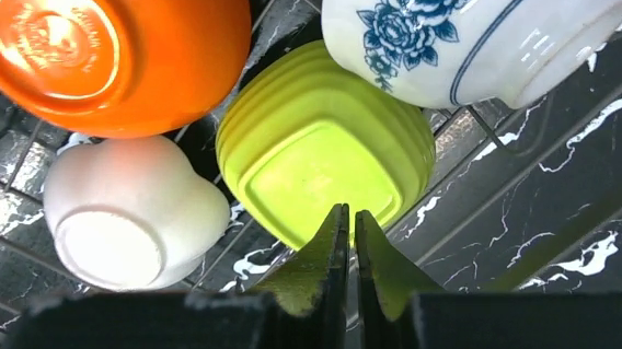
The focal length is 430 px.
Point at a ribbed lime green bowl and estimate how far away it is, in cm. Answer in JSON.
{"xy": [312, 139], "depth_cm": 17.8}
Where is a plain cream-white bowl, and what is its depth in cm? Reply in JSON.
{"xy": [135, 221], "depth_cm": 20.7}
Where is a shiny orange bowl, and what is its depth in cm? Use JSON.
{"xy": [125, 14], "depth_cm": 14.4}
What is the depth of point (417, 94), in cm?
14.4
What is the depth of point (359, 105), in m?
0.18
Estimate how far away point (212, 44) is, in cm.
17.2
